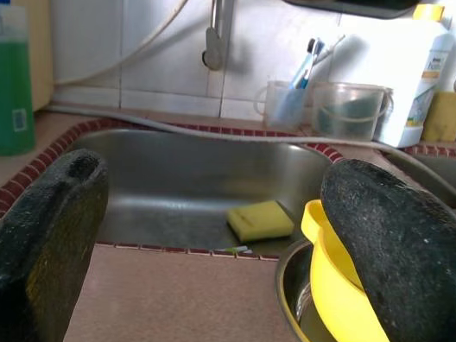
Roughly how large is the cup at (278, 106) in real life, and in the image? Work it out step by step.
Actual size ≈ 8.5 cm
Edge pixels: (275, 129), (282, 81)
Size in pixels = √((282 - 275)² + (129 - 81)²) = 49 px
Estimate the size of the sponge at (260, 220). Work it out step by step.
Actual size ≈ 10.1 cm
Edge pixels: (230, 225), (289, 217)
Size in pixels = √((289 - 230)² + (225 - 217)²) = 60 px
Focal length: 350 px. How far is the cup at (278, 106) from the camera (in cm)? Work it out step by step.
Depth = focal length × actual size / size in pixels = 350 × 8.5 / 49 = 60.7 cm
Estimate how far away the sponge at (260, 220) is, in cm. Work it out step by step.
Depth = focal length × actual size / size in pixels = 350 × 10.1 / 60 = 58.9 cm
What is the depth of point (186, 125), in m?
0.604
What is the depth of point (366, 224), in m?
0.082
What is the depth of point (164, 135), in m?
0.587
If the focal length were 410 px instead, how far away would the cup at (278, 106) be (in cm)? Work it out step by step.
Depth = focal length × actual size / size in pixels = 410 × 8.5 / 49 = 71.1 cm
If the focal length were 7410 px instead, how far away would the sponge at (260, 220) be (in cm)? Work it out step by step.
Depth = focal length × actual size / size in pixels = 7410 × 10.1 / 60 = 1247.3 cm
